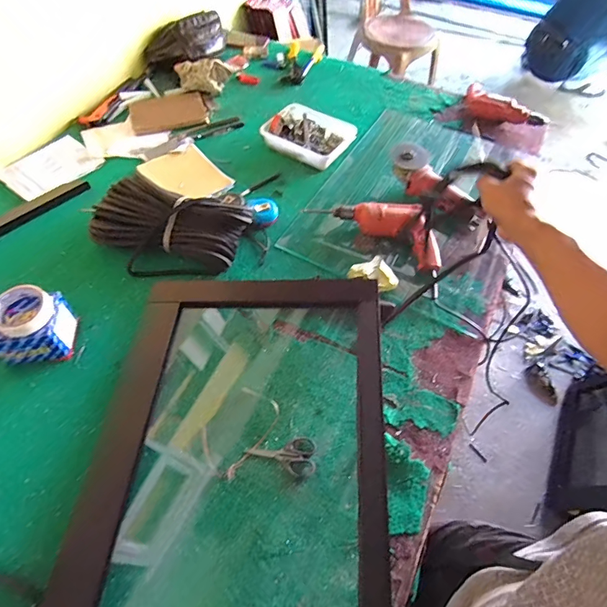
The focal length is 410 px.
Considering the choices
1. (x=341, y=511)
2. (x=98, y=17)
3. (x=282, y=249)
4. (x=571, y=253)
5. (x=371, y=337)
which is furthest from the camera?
(x=98, y=17)

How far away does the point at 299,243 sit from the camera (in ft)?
3.131

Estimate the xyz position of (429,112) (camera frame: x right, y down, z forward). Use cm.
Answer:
(39.2, -59.4, 127.7)

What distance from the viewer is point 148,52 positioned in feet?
4.206

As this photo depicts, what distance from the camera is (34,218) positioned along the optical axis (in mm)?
958

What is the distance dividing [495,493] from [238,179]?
3.919 ft

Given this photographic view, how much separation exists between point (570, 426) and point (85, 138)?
1.767m

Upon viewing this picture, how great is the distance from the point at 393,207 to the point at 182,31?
3.060 ft

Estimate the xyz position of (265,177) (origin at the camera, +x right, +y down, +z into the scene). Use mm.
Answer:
(-99, -335, 1091)

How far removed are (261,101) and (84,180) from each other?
1.879 feet

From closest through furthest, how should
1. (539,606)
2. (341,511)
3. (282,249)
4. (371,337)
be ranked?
(539,606)
(341,511)
(371,337)
(282,249)

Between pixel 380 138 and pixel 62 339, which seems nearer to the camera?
pixel 62 339

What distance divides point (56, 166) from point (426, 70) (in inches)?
83.31

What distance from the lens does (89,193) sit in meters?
1.002

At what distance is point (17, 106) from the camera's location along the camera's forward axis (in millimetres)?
1047

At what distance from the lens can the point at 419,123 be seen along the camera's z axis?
3.996 feet

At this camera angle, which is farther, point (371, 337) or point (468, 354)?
point (468, 354)

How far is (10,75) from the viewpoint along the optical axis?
3.397 feet

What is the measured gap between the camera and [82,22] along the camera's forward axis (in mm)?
1141

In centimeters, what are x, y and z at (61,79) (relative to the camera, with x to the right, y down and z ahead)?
(-66.8, -61.8, 113.8)

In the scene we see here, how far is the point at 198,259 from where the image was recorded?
0.873 metres

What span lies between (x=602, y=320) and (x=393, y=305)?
416 mm

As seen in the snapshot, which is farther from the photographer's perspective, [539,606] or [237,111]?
[237,111]
